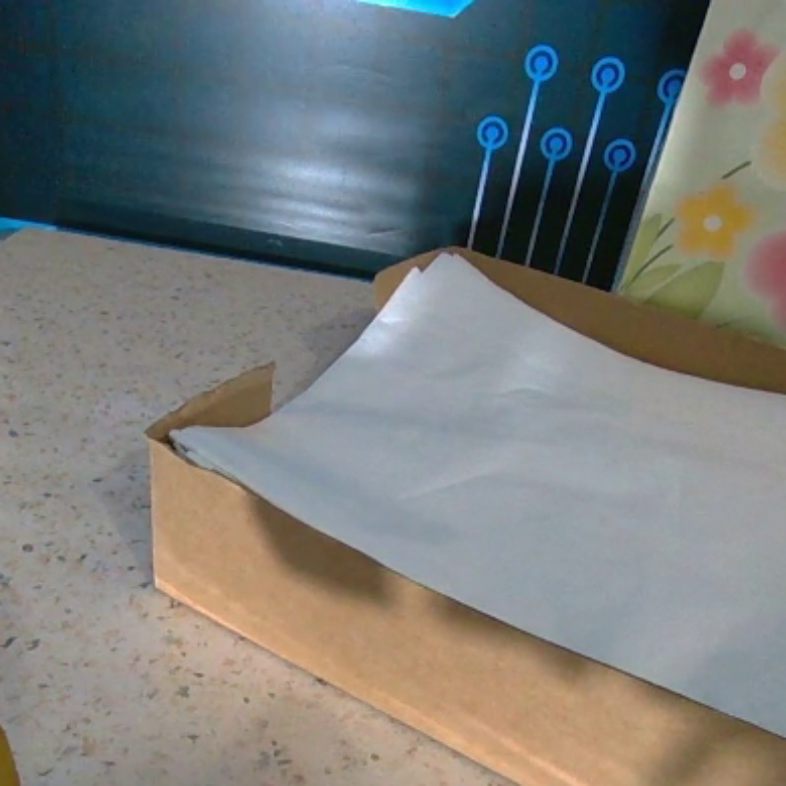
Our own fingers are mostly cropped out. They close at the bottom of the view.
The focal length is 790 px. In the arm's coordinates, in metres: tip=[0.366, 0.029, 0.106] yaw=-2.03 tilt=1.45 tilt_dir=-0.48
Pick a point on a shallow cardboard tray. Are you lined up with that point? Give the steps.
Shallow cardboard tray: at (412, 656)
Where the gripper would land if lowered straight down: below the image
Gap right in the image: about 0.012 m
Gap up in the image: about 0.079 m
Image right, in the arm's axes = (cos(yaw), sin(yaw)) = (cos(-2.03), sin(-2.03)) = (-0.443, -0.896)
Image up, in the arm's axes = (-sin(yaw), cos(yaw)) = (0.896, -0.443)
Move = gap right * image right + gap up * image up = 0.012 * (-0.443, -0.896) + 0.079 * (0.896, -0.443) = (0.065, -0.046) m
Goal = tip + move = (0.366, 0.029) + (0.065, -0.046) = (0.431, -0.017) m
Distance to move = sqrt(0.065^2 + (-0.046)^2) = 0.080 m
Lined up (within 0.02 m)? 0.080 >= 0.02, so no
